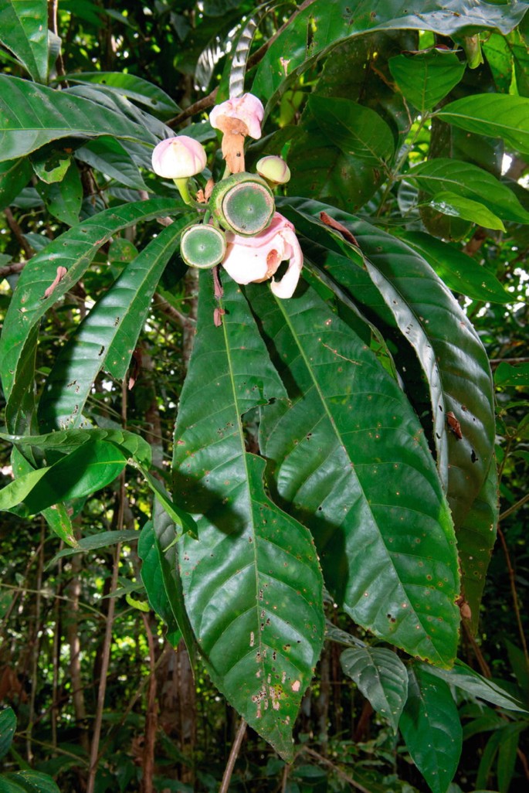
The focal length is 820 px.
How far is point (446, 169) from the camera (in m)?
0.66
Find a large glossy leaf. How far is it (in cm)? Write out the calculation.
Location: (241, 530)
Opposite edges: (205, 273), (284, 757)
Size in the image = √((284 − 205)² + (757 − 273)²) = 490 px
Actual size ≈ 33.6 cm
Distance from the camera = focal length × actual size / size in the image = 820 × 33.6 / 490 = 56.2 cm
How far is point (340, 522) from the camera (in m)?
0.59
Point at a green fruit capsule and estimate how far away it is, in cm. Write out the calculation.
Location: (243, 204)
Opposite edges: (216, 184), (269, 223)
Size in the image = √((269 − 216)² + (223 − 184)²) = 66 px
Actual size ≈ 4.4 cm
Distance from the camera = focal length × actual size / size in the image = 820 × 4.4 / 66 = 54.7 cm
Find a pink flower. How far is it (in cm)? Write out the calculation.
Location: (266, 256)
Opposite edges: (224, 258), (303, 254)
Size in the image = √((303 − 224)² + (258 − 254)²) = 79 px
Actual size ≈ 5.5 cm
Distance from the camera = focal length × actual size / size in the image = 820 × 5.5 / 79 = 57.1 cm
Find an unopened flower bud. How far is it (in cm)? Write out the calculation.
Location: (179, 158)
Opposite edges: (152, 161), (205, 154)
Size in the image = √((205 − 152)² + (161 − 154)²) = 53 px
Actual size ≈ 3.8 cm
Distance from the camera = focal length × actual size / size in the image = 820 × 3.8 / 53 = 58.8 cm
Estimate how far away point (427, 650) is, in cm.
55.7
